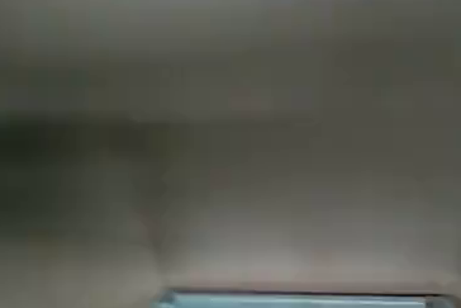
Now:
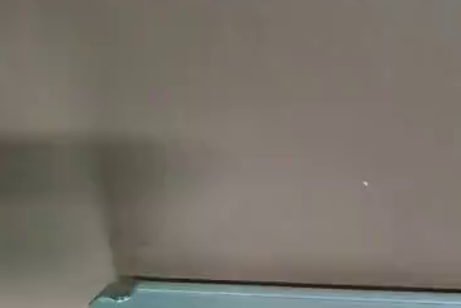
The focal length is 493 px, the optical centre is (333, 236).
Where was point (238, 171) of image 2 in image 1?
[229, 231]
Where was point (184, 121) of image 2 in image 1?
[197, 206]
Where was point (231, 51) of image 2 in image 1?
[220, 172]
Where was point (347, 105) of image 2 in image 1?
[285, 199]
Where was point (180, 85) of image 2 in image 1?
[194, 188]
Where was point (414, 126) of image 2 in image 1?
[322, 209]
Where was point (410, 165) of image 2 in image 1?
[323, 228]
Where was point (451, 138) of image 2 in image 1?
[342, 215]
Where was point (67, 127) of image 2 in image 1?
[131, 208]
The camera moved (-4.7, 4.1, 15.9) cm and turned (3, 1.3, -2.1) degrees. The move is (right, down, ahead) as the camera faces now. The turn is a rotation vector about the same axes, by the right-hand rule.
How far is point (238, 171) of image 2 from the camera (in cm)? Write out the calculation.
In image 1: (229, 231)
Lens distortion: small
Corrected for the turn = (229, 231) rotated by (-3, -1.3, 2.1) degrees = (217, 253)
Shift in y = 253 - 171 = 82 px
Pixels from centre = 253 - 236 = 17 px
Depth = (focal length * move down - pixels from centre * move ahead) / shift = (493 * 4.1 - 17 * 15.9) / 82 = (2021.3 - 270.3) / 82 = 1751 / 82 = 21.4 cm
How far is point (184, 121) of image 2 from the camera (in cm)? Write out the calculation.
In image 1: (197, 206)
Lens distortion: small
Corrected for the turn = (197, 206) rotated by (-3, -1.3, 2.1) degrees = (186, 227)
Shift in y = 227 - 121 = 106 px
Pixels from centre = 227 - 236 = -9 px
Depth = (focal length * move down - pixels from centre * move ahead) / shift = (493 * 4.1 - (-9) * 15.9) / 106 = (2021.3 - (-143.1)) / 106 = 2164.4 / 106 = 20.4 cm
